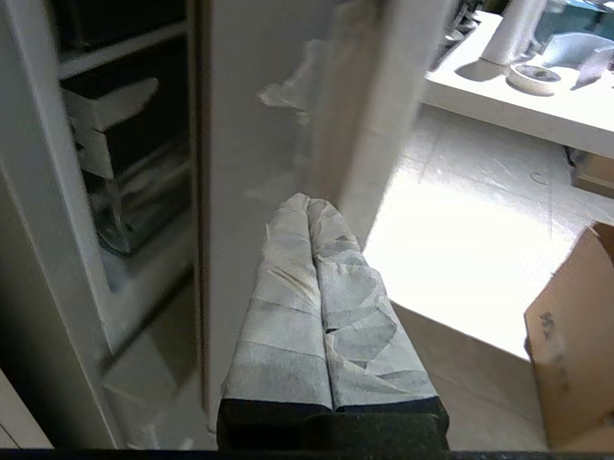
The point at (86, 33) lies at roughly 215 millimetres from the camera.
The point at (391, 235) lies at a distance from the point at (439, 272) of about 219 millimetres.
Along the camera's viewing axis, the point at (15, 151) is 181 millimetres out.
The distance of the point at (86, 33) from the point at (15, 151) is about 79 millimetres.
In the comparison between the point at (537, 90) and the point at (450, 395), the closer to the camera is the point at (537, 90).
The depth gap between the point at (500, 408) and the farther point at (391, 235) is 462 millimetres.
